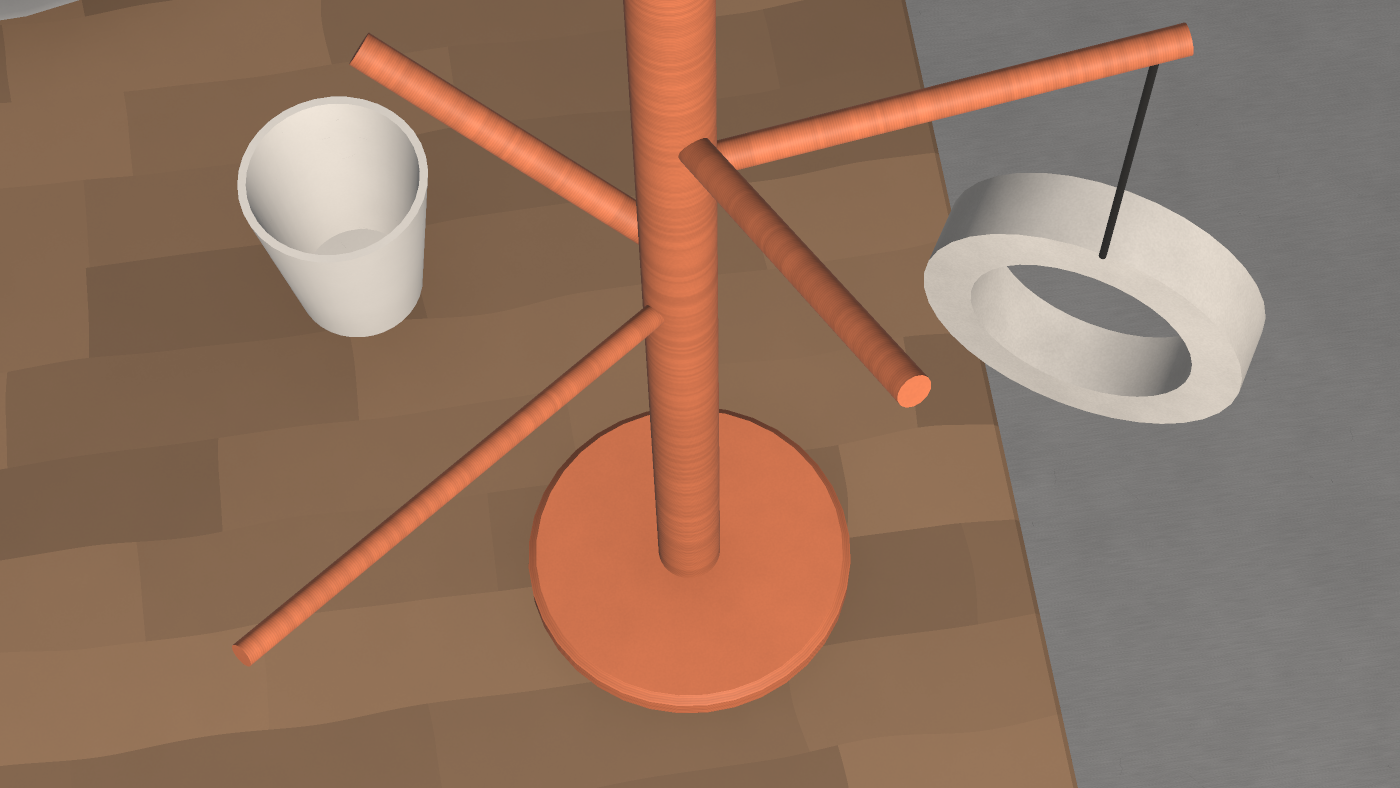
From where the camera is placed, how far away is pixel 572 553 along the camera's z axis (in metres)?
0.963

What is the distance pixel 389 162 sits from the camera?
0.988m

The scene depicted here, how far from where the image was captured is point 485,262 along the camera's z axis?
1.030m

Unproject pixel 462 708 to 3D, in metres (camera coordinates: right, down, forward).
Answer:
(-0.085, 0.113, 0.953)

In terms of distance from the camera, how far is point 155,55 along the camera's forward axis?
1.072 m

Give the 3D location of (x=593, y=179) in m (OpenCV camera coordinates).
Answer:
(-0.030, -0.060, 0.744)

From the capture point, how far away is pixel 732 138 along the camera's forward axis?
2.332 feet

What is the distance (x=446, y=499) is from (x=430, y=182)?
34.0cm

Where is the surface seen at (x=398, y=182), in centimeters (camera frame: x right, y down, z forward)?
(-11.3, -7.9, 99.5)

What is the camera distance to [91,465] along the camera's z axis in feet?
3.265

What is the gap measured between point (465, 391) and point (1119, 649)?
0.903 meters

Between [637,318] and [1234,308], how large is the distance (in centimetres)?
19.7

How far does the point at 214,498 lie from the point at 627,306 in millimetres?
172

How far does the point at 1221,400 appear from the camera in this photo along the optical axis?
0.867 metres

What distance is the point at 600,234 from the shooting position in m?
1.035

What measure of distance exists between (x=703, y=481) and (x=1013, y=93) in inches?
8.75

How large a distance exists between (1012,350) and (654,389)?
5.61 inches

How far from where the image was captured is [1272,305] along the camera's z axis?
6.299 feet
